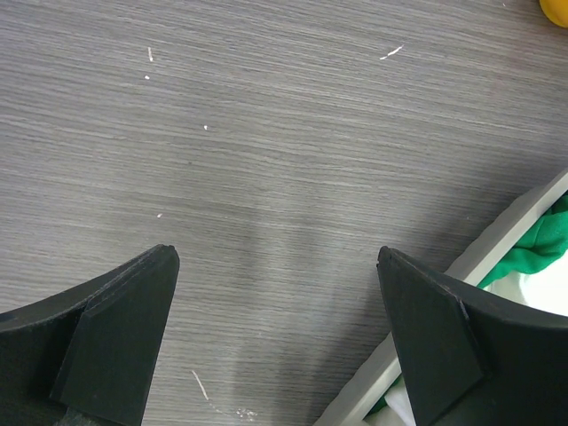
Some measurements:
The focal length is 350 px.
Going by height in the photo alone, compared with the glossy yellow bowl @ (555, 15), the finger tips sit lower.
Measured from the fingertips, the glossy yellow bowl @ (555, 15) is 0.31 meters away.
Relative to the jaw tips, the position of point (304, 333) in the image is lower.
